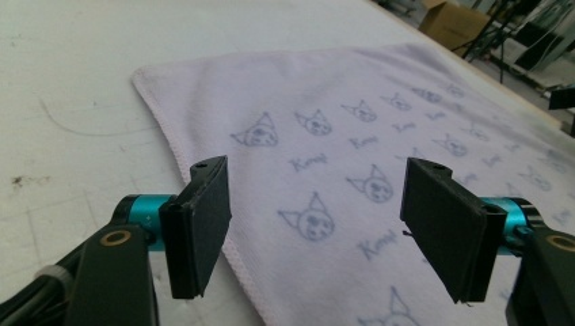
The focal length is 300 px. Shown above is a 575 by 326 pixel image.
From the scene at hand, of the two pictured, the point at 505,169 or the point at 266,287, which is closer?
the point at 266,287

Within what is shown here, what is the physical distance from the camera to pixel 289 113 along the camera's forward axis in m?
0.214

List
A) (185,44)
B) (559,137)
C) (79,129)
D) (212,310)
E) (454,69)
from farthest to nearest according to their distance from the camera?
1. (454,69)
2. (559,137)
3. (185,44)
4. (79,129)
5. (212,310)

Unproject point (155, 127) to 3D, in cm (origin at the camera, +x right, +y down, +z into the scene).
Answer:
(-7.6, -2.1, 16.8)

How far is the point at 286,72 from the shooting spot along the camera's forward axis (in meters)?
0.254

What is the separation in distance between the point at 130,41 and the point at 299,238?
0.192m

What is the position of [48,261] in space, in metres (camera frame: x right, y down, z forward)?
(-0.088, 0.036, 0.107)

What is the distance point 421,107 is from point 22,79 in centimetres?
30.2

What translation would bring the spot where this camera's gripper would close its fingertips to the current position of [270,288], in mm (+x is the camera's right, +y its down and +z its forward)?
(-17, 46, 11)

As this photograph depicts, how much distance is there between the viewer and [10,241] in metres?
0.108

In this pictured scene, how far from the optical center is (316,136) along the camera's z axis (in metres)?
0.205

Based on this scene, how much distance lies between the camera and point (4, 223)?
0.112 m

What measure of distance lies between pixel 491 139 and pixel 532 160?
0.042 meters

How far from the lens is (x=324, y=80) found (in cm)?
26.3

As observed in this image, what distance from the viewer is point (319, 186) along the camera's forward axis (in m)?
0.173

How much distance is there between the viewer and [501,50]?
2583 millimetres

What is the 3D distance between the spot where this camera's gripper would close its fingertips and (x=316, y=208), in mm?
52

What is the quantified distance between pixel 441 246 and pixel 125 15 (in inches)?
10.99

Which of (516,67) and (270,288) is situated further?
(516,67)

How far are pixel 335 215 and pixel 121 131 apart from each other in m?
0.125

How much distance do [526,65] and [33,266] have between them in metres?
3.581

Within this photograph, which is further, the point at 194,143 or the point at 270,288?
the point at 194,143

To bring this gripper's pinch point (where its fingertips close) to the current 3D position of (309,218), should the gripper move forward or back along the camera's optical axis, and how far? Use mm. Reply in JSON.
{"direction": "forward", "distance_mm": 42}

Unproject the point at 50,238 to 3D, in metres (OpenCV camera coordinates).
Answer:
(-0.092, 0.029, 0.113)

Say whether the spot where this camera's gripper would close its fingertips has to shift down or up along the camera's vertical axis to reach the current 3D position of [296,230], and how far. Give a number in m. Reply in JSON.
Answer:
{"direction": "down", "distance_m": 0.026}

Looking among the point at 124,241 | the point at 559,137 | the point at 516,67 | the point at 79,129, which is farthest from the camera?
the point at 516,67

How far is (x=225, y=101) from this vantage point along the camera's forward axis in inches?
7.95
